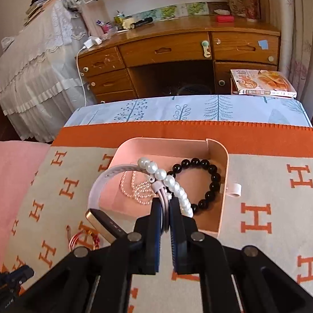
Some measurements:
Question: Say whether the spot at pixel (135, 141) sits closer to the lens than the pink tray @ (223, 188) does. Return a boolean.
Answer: False

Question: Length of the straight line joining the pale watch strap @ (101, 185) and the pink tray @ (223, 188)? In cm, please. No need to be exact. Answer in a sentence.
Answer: The pink tray @ (223, 188) lies at a distance from the pale watch strap @ (101, 185) of about 14cm.

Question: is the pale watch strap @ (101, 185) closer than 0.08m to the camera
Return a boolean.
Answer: False

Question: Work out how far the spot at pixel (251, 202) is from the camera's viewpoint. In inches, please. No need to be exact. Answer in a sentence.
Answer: In this image, the depth of the spot at pixel (251, 202) is roughly 9in.

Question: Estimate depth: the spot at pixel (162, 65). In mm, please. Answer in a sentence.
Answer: From the lens, the spot at pixel (162, 65) is about 1024mm away.

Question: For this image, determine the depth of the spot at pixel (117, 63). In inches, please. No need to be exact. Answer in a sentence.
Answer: The spot at pixel (117, 63) has a depth from the camera of 36in.

